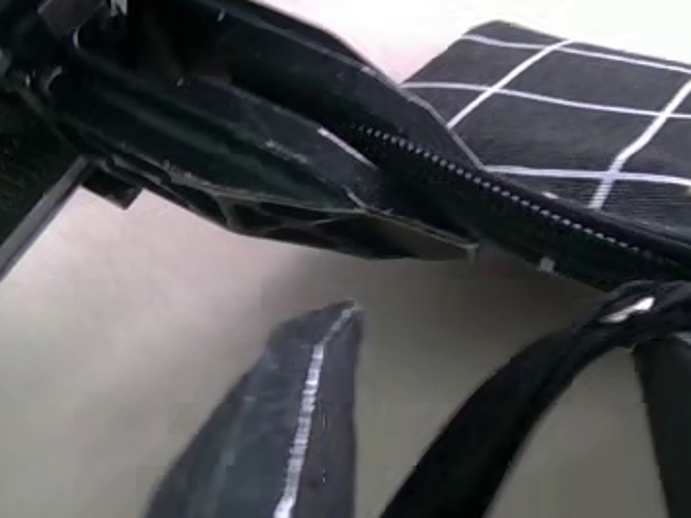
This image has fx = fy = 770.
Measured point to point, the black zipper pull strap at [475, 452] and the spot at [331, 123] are 61 mm apart.
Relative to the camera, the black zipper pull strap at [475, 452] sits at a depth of 85 mm.
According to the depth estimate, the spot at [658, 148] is 125 mm from the camera.
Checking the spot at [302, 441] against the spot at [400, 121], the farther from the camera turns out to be the spot at [400, 121].
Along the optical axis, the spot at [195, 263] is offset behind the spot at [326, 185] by 76 mm.
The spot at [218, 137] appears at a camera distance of 121 mm.
